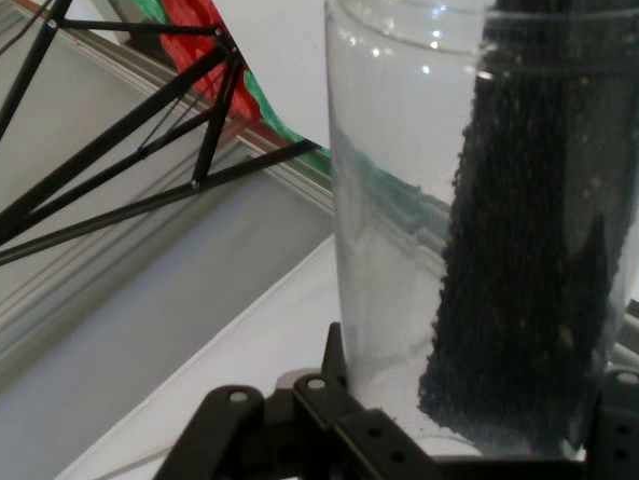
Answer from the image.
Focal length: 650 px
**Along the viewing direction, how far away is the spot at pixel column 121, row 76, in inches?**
63.4

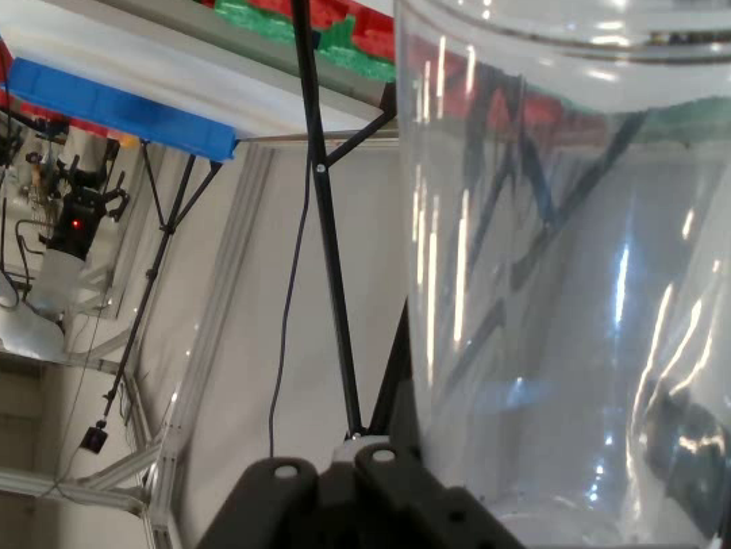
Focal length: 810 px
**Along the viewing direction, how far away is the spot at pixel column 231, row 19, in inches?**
43.4

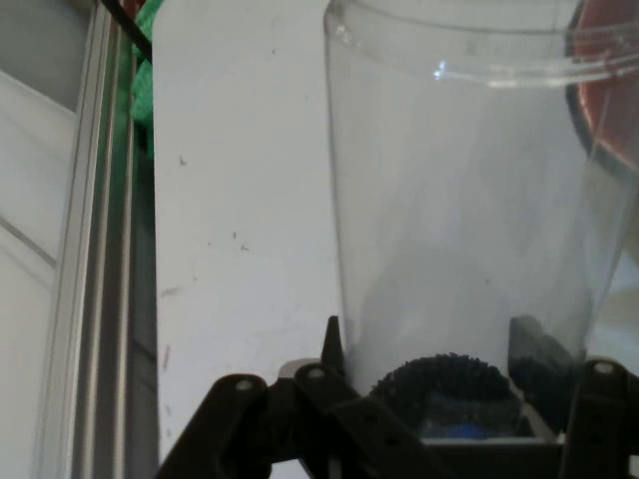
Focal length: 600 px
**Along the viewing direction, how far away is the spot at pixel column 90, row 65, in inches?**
34.8

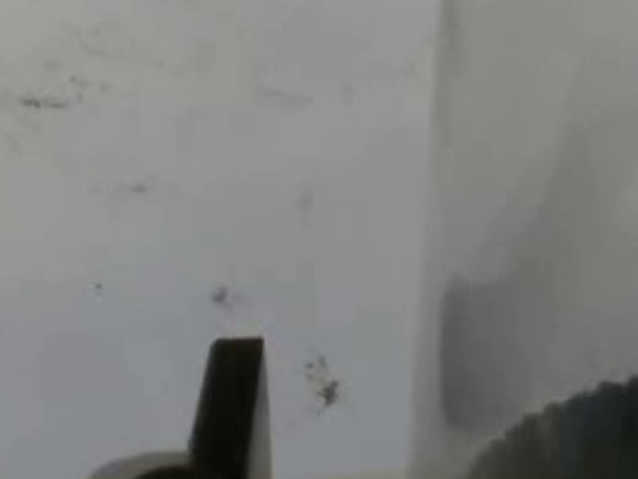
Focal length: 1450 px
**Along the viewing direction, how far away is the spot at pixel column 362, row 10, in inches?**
12.9

